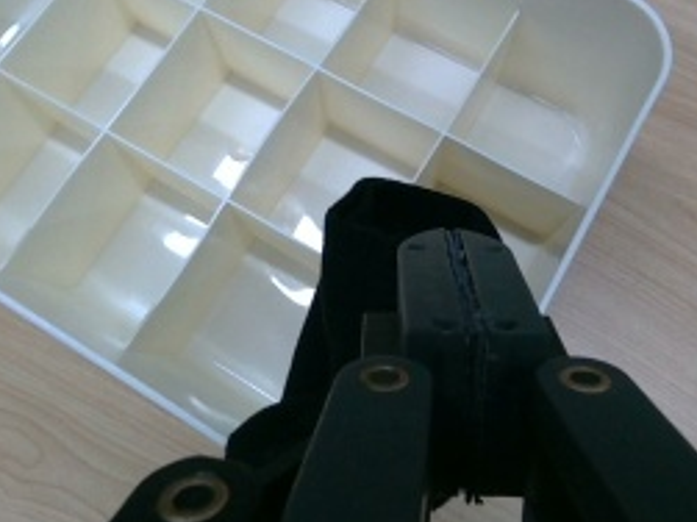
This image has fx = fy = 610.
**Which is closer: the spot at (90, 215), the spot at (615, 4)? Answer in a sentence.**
Of the spot at (615, 4) and the spot at (90, 215), the one nearer the lens is the spot at (615, 4).

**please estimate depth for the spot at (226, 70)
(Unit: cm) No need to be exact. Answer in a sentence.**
The depth at the spot at (226, 70) is 29 centimeters.

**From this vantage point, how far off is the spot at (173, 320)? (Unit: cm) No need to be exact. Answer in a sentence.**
Measured from the camera, the spot at (173, 320) is 24 centimeters away.

